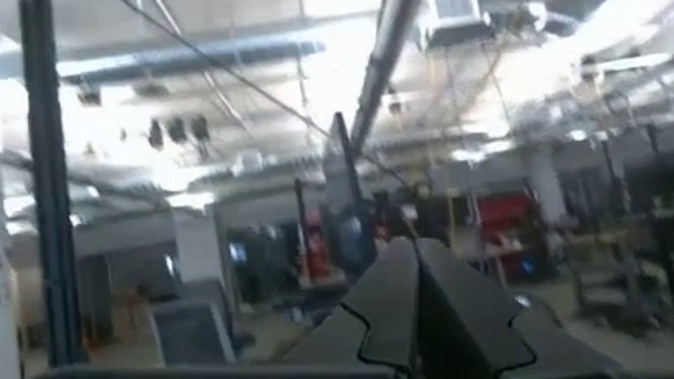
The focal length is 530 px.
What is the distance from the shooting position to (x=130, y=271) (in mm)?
4762

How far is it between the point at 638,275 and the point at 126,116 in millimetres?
4776

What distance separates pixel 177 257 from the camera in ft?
15.72

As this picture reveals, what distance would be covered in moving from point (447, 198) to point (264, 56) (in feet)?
6.82

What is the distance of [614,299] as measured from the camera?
451.8 centimetres

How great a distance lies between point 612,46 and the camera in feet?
15.97

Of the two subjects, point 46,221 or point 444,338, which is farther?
point 46,221

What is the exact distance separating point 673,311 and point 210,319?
3.70 metres

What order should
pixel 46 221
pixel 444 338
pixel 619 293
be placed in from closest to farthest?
pixel 444 338, pixel 46 221, pixel 619 293

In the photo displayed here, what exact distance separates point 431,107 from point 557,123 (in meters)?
1.19

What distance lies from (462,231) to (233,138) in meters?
2.27

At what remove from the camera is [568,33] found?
4.72 metres

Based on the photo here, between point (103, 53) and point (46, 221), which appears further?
point (103, 53)

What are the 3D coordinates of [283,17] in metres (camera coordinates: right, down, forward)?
(-0.410, -1.344, 4.121)

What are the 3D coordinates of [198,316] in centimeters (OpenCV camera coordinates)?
(-69.4, 63.8, 274.8)

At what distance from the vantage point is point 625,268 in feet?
14.90

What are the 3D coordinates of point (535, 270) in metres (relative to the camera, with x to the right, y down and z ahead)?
(1.790, 0.728, 4.731)

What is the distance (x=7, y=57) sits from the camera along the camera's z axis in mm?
3897

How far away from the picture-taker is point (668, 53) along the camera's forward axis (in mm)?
4709

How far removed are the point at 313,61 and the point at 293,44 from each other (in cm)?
34.4

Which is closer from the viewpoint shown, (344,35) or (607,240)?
(344,35)

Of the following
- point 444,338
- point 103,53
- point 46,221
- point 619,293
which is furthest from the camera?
point 619,293

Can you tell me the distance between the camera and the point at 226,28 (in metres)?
4.18
